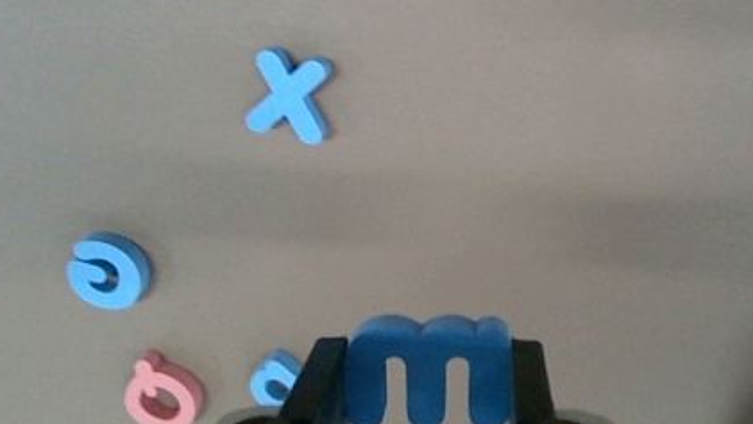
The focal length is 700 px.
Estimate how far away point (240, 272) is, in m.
0.287
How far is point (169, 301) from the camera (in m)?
0.295
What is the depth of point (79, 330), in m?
0.304
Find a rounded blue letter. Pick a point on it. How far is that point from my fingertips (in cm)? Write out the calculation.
Where the fingertips would meet: pixel (427, 398), depth ~ 16.4 cm
Rounded blue letter: pixel (109, 272), depth ~ 28.7 cm
Ahead = object depth - fingertip depth = 28.7 - 16.4 = 12.3 cm
Right of the fingertips ~ -14.0 cm
Down from the fingertips ~ -0.5 cm
Total distance = sqrt(ahead**2 + right**2 + down**2) = sqrt(12.3**2 + (-14.0)**2 + (-0.5)**2) = 18.6 cm
